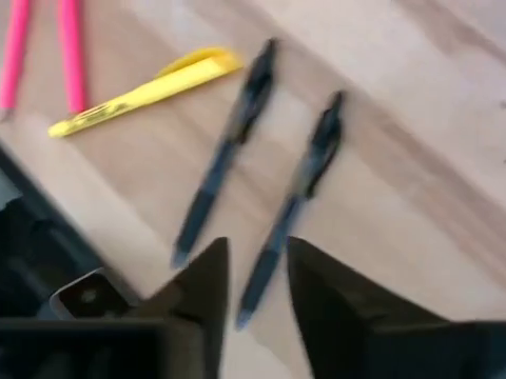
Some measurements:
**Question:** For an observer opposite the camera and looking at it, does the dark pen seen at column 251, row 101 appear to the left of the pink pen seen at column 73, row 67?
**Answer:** yes

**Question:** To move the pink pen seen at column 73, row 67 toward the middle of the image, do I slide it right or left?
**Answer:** right

